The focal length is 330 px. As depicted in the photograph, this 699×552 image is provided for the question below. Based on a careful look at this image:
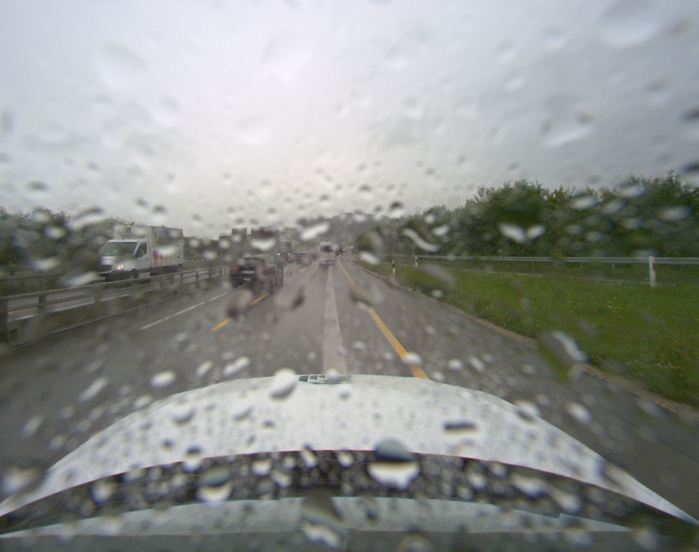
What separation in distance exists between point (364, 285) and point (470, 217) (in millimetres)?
28973

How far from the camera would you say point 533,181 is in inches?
1233

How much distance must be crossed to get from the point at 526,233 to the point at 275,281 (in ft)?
94.1

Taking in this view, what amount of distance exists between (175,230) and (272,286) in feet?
33.4

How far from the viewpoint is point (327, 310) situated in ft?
27.9

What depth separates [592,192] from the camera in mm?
27106

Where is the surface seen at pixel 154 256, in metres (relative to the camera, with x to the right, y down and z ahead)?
(-10.39, -1.02, 16.75)

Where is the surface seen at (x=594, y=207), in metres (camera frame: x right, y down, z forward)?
(17.46, -4.97, 25.09)

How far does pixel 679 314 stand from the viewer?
25.6 feet

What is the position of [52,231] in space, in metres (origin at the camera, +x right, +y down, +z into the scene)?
(-40.65, -5.85, 41.49)

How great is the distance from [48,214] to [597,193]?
6216 centimetres

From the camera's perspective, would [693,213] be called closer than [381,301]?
No

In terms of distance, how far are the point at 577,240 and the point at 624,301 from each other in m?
20.8

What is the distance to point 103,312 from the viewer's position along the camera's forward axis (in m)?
7.49

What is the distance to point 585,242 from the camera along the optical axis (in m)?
25.8

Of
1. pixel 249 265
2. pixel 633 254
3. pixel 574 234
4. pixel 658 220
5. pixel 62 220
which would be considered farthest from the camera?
pixel 62 220

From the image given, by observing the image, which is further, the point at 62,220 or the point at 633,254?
the point at 62,220

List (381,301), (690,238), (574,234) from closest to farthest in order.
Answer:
(381,301) → (690,238) → (574,234)

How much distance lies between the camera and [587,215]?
2605cm

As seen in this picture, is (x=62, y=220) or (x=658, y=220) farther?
(x=62, y=220)

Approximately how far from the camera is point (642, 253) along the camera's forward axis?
22.7m

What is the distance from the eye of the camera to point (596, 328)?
6915mm

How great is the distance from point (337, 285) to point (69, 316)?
962cm
